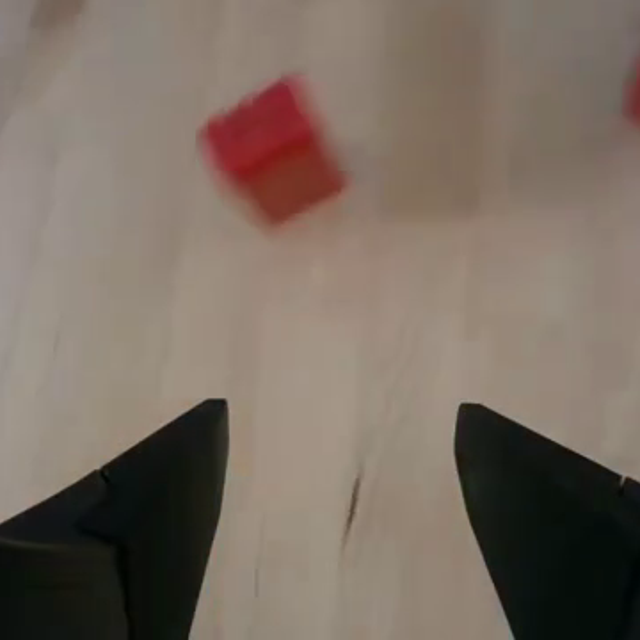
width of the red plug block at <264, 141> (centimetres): 4
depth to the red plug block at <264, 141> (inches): 9
